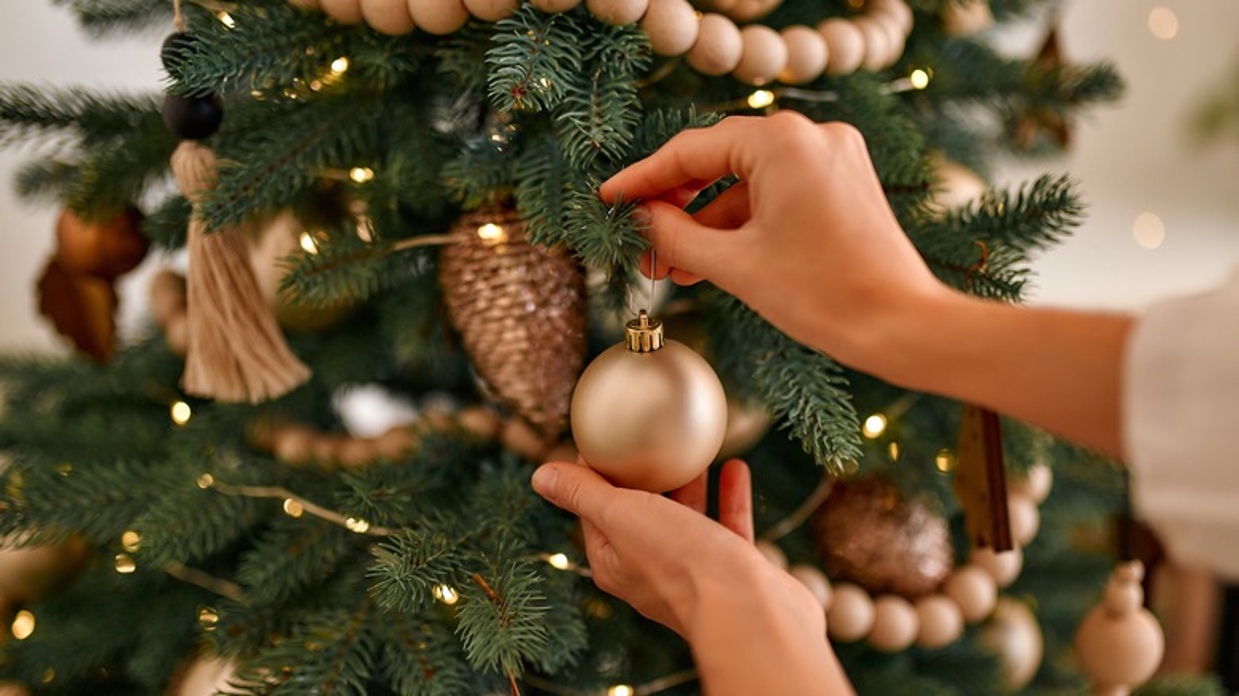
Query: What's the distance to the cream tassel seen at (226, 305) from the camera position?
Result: It's about 50.7 cm away.
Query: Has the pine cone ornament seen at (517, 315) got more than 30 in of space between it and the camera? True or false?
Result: false
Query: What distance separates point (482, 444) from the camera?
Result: Looks like 55.8 cm.
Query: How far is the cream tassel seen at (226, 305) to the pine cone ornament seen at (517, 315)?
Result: The distance is about 14.5 cm.
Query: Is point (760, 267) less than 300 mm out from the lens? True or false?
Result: false
